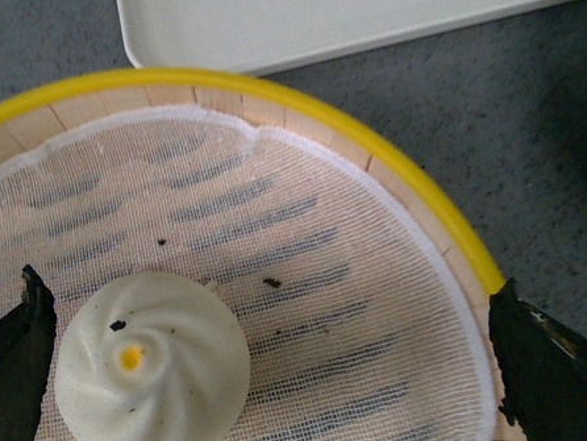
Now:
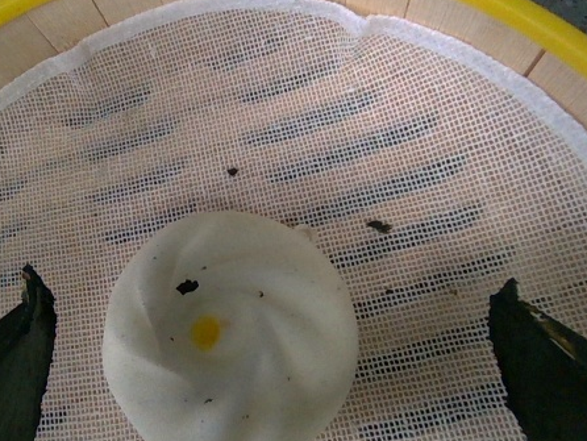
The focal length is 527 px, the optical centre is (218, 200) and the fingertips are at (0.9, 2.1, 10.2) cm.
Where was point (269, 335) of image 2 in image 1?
[177, 360]
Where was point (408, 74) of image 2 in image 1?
[292, 167]
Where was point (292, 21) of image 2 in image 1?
[207, 128]
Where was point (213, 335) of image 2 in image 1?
[136, 360]
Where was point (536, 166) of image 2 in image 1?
[381, 235]
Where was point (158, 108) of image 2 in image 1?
[105, 193]
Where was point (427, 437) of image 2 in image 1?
out of view
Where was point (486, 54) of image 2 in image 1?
[340, 155]
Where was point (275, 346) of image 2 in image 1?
[182, 368]
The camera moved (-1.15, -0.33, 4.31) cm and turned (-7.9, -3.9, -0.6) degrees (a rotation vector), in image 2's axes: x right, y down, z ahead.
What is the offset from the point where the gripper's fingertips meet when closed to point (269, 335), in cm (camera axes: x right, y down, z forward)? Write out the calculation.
Same point in image 1: (177, 360)
Lens distortion: small
Without the rotation = (177, 360) rotated by (7.9, 3.9, 0.6) degrees = (212, 283)
Disparity in x = 212 - 269 = -57 px
Pixels from centre = 212 - 218 = -6 px
Depth = (focal length · move right - pixels from centre · move ahead) / disparity = (527 · (-1.15) - (-6) · 4.31) / (-57) = (-606.05 - (-25.86)) / (-57) = -580.19 / (-57) = 10.2 cm
Right of the camera = (x - centre x) · depth / focal length = (269 - 218) · 10.2 / 527 = 1.0 cm
Down from the camera = (y - centre y) · depth / focal length = (335 - 200) · 10.2 / 527 = 2.6 cm
From the fingertips = (right, down, depth) - fingertips = (1.0, 2.6, 10.2) - (0.9, 2.1, 10.2) = (0.1, 0.5, 0.0) cm
Would closing now pinch that exact spot? yes
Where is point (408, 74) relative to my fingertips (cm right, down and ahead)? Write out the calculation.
Same point in image 1: (292, 167)
Lens distortion: small
Without the rotation = (292, 167) rotated by (7.9, 3.9, 0.6) degrees = (332, 93)
Disparity in x = 332 - 408 = -76 px
Pixels from centre = 332 - 218 = 114 px
Depth = (focal length · move right - pixels from centre · move ahead) / disparity = (527 · (-1.15) - 114 · 4.31) / (-76) = (-606.05 - 491.34) / (-76) = -1097.39 / (-76) = 14.4 cm
Right of the camera = (x - centre x) · depth / focal length = (408 - 218) · 14.4 / 527 = 5.2 cm
Down from the camera = (y - centre y) · depth / focal length = (74 - 200) · 14.4 / 527 = -3.4 cm
From the fingertips = (right, down, depth) - fingertips = (5.2, -3.4, 14.4) - (0.9, 2.1, 10.2) = (4.3, -5.5, 4.2) cm
Would closing now pinch that exact spot? no
